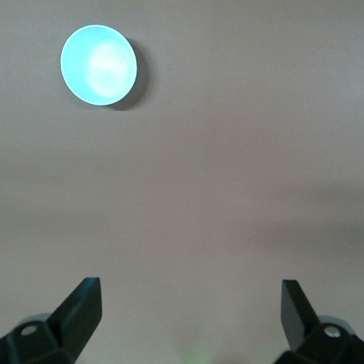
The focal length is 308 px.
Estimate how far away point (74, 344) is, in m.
0.121
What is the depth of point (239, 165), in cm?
54.9
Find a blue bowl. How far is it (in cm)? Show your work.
Location: (98, 66)
Edge pixels: (71, 91), (125, 37)
Size in pixels = √((125 - 71)² + (91 - 37)²) = 76 px
Real size ≈ 12.3 cm
Distance from the camera = focal length × real size / size in pixels = 308 × 12.3 / 76 = 49.8 cm
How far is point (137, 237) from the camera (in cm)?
58.3
